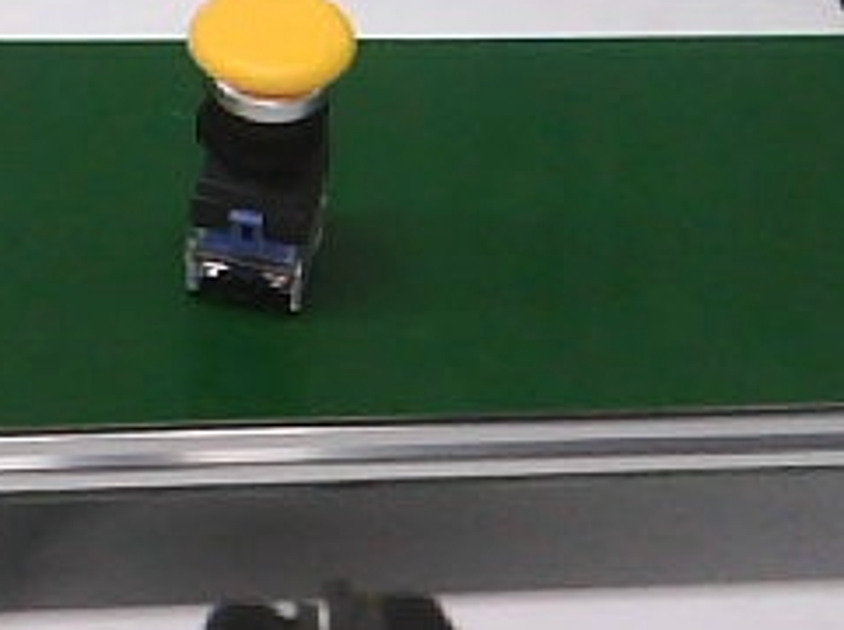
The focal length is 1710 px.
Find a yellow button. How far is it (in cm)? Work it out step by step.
Location: (267, 36)
Opposite edges: (190, 40), (355, 40)
Size in pixels = 355 - 190 = 165 px
Actual size: about 3.7 cm
Distance = focal length * actual size / size in pixels = 1710 * 3.7 / 165 = 38.3 cm
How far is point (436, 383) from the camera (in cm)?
41.6
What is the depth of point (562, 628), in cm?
45.2
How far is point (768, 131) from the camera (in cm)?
49.0
